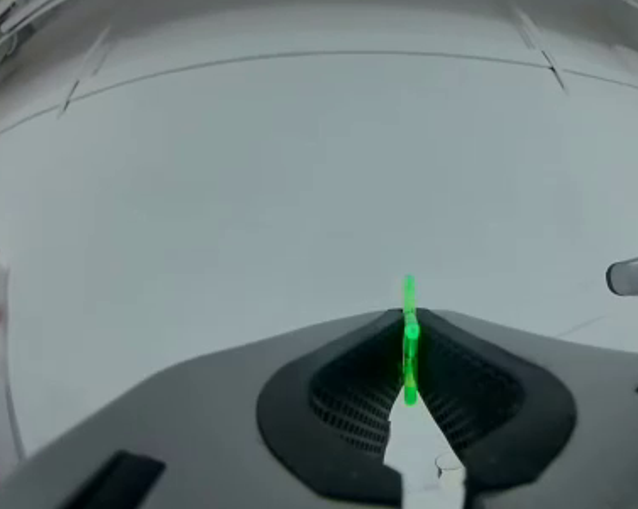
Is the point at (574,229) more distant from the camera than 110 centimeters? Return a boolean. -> false
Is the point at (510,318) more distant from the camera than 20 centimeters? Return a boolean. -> true
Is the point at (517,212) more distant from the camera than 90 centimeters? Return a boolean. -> false
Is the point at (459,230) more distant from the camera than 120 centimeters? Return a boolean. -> false
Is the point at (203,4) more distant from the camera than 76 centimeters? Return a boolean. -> true
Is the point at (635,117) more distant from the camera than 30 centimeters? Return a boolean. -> true
